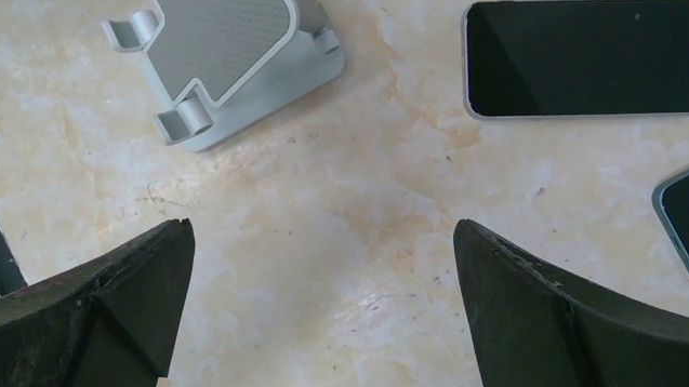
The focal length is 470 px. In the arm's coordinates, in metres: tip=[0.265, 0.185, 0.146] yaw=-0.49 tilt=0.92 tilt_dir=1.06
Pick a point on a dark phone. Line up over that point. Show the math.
Dark phone: pixel (566, 57)
Spot straight below the gripper: (317, 212)
Error right in the picture ≈ 0.149 m
Error up in the picture ≈ 0.093 m
Picture right, in the arm's axes = (cos(yaw), sin(yaw)) = (cos(-0.49), sin(-0.49)) = (0.882, -0.471)
Picture up, in the arm's axes = (-sin(yaw), cos(yaw)) = (0.471, 0.882)
Move = error right × picture right + error up × picture up = 0.149 × (0.882, -0.471) + 0.093 × (0.471, 0.882) = (0.175, 0.012) m
Target = tip + move = (0.265, 0.185) + (0.175, 0.012) = (0.440, 0.197) m
Length of the move = √(0.175² + 0.012²) = 0.175 m
Lined up before the move (within 0.02 m)? 0.175 ≥ 0.02, so no
